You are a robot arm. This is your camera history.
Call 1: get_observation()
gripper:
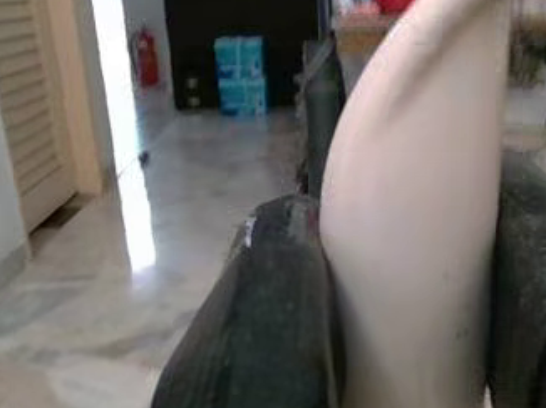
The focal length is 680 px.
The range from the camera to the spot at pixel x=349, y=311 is 7.6 cm.
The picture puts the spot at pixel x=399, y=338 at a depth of 7.4 cm.
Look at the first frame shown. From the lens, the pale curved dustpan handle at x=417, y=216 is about 6.8 cm away.
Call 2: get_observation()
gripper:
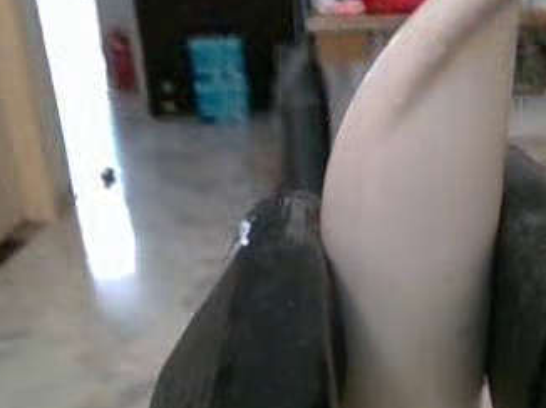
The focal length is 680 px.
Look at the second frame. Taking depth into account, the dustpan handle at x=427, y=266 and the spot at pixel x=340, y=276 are 1.1 cm apart.
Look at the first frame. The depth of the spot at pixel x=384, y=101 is 6.8 cm.
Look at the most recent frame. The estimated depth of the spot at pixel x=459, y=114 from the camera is 6.8 cm.
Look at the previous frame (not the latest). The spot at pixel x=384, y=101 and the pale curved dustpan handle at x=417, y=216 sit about 1.2 cm from each other.
